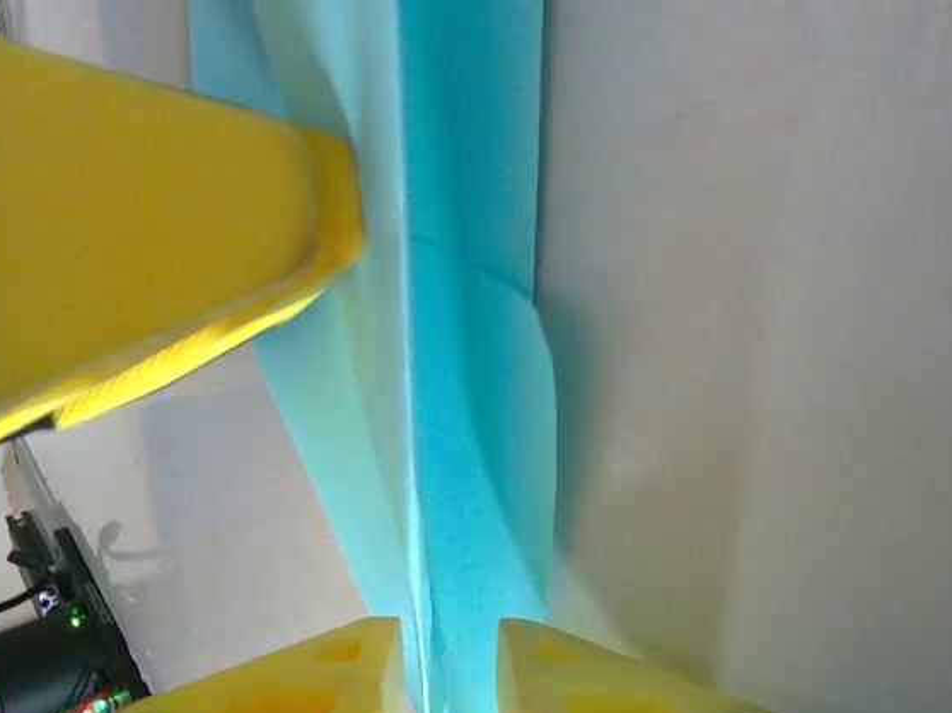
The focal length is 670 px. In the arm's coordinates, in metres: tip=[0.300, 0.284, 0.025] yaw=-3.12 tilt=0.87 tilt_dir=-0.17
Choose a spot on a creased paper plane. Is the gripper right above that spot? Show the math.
Creased paper plane: pixel (478, 393)
Spot straight below the gripper: (482, 631)
Offset right in the image ≈ -0.003 m
Offset up in the image ≈ 0.035 m
Image right, in the arm's axes = (cos(yaw), sin(yaw)) = (cos(-3.12), sin(-3.12)) = (-1.000, -0.022)
Image up, in the arm's axes = (-sin(yaw), cos(yaw)) = (0.022, -1.000)
Move = offset right × image right + offset up × image up = -0.003 × (-1.000, -0.022) + 0.035 × (0.022, -1.000) = (0.004, -0.035) m
New position = tip + move = (0.300, 0.284) + (0.004, -0.035) = (0.304, 0.249) m
Length of the move = √(0.004² + (-0.035)²) = 0.035 m
Lined up (within 0.02 m)? 0.035 ≥ 0.02, so no
